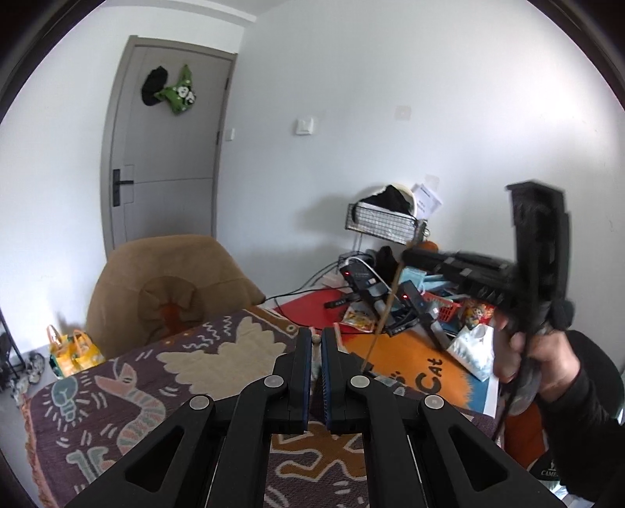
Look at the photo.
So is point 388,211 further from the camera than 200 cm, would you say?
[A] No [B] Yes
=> [A]
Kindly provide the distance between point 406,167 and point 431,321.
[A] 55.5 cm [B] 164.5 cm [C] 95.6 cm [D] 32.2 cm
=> [A]
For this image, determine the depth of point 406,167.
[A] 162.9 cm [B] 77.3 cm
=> [B]
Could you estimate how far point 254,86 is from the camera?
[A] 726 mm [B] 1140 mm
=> [B]
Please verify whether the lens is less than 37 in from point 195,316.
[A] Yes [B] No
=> [A]
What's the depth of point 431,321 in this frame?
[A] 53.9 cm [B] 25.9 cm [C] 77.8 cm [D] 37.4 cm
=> [A]
